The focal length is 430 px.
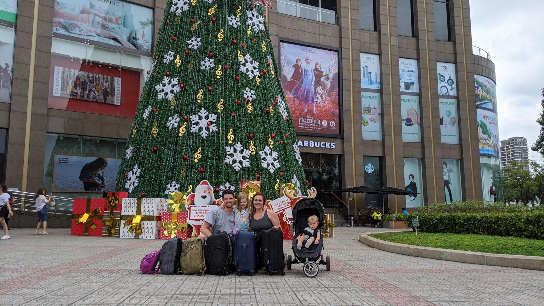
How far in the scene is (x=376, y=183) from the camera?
97.1 ft

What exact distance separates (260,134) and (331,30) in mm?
17728

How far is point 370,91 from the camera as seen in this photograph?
30.1 meters

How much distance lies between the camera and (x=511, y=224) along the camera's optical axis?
12.3m

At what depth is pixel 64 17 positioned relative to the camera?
20578 millimetres

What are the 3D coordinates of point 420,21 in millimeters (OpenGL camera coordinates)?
(11084, 9789, -31812)

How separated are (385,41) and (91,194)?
875 inches

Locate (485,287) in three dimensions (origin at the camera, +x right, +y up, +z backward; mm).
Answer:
(3019, -1899, -6023)

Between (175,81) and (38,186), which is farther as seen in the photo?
(38,186)

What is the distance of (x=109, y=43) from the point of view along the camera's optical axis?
21500mm

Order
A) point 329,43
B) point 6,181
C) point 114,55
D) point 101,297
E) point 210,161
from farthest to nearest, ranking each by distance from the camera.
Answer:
point 329,43
point 114,55
point 6,181
point 210,161
point 101,297

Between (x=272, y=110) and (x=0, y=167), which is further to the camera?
(x=0, y=167)

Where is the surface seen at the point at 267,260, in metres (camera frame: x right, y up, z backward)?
(-0.07, -1.74, -6.93)

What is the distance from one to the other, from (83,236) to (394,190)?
1799cm

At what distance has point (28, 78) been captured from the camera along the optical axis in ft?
63.6

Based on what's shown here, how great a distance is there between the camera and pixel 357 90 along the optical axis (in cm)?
2950

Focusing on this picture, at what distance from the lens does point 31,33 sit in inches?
772

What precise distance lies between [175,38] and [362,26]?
19.5 m

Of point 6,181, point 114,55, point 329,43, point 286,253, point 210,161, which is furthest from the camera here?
point 329,43

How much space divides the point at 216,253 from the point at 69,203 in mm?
15140

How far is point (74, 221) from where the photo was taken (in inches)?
579

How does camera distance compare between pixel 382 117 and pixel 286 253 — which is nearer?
pixel 286 253

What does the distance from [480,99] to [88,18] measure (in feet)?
90.8
